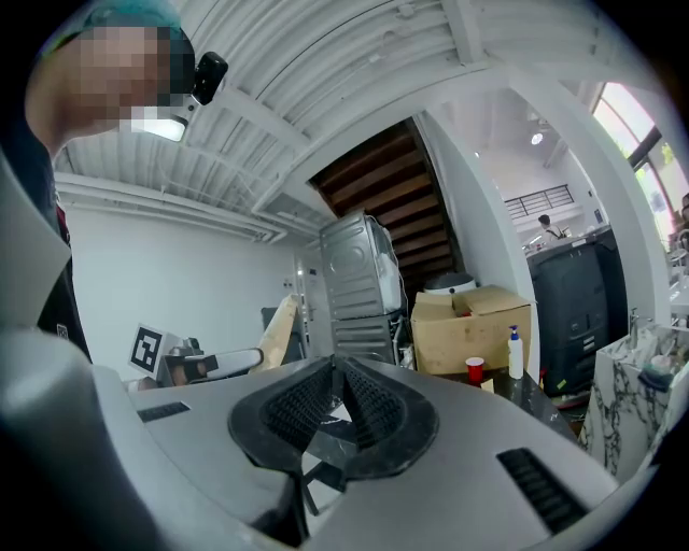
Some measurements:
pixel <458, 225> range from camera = 1.8 m
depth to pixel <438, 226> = 1.9 m
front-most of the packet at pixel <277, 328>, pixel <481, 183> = The packet at pixel <277, 328>
